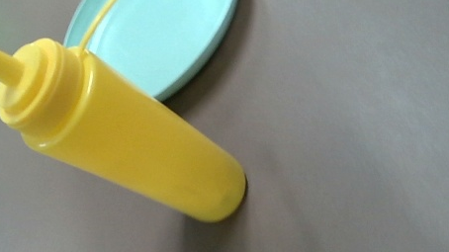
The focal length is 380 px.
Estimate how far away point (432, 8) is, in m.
0.21
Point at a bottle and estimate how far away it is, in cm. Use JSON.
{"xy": [73, 109], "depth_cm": 14.4}
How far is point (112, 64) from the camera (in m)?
0.37
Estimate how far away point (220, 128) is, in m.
0.27
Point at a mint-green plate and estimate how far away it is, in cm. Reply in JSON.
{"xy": [165, 25], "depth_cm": 34.0}
